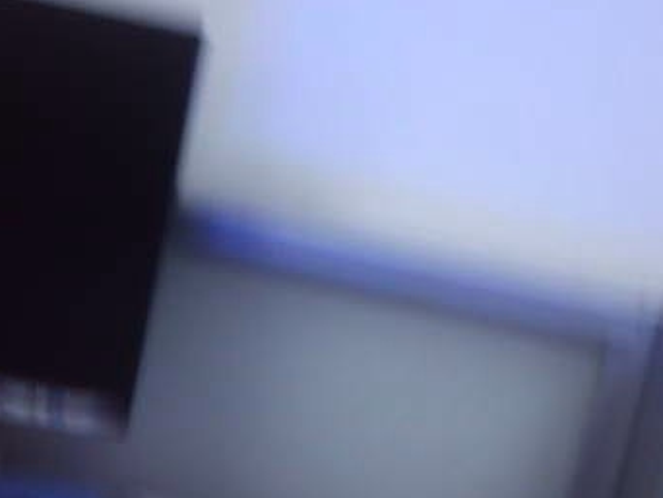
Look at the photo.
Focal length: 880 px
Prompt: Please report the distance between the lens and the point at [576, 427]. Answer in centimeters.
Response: Approximately 74.6cm

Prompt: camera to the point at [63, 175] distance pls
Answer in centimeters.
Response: Approximately 67.1cm

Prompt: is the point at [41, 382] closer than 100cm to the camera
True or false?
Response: True

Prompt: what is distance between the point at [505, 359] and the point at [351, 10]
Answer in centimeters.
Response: Approximately 32.9cm

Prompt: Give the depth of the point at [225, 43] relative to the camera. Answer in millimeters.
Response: Approximately 776mm

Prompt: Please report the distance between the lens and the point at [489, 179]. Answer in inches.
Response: Approximately 30.2in

